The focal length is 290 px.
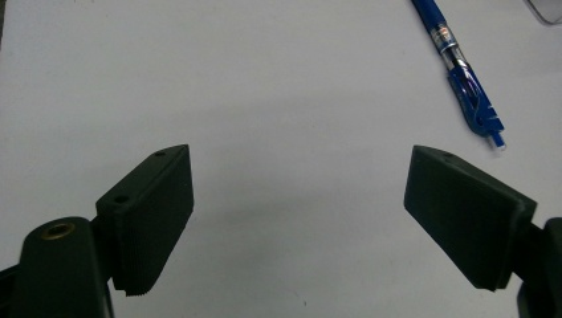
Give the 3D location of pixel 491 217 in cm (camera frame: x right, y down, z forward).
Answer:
(5.4, 1.5, 7.3)

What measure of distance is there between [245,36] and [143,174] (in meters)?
0.137

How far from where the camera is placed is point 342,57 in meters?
0.191

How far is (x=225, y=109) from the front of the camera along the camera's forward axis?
16.7 centimetres

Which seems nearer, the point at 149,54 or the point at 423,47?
the point at 149,54

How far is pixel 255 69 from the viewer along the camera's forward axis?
0.179 meters

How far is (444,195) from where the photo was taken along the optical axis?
8.8 cm

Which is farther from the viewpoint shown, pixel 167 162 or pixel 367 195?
pixel 367 195

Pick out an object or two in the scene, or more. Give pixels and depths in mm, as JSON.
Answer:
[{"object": "pen", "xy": [465, 73], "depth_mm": 188}]

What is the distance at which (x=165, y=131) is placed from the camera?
0.516ft

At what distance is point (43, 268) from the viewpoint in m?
0.054

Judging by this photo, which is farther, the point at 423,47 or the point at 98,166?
the point at 423,47

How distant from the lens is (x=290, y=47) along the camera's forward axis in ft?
0.619

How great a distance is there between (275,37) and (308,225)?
0.405ft

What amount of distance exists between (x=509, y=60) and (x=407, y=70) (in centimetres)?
8.5

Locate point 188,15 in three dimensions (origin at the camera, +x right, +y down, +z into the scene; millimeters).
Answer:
(-60, -95, 188)

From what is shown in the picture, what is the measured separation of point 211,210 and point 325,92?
9.9 centimetres

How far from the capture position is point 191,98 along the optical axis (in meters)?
0.167
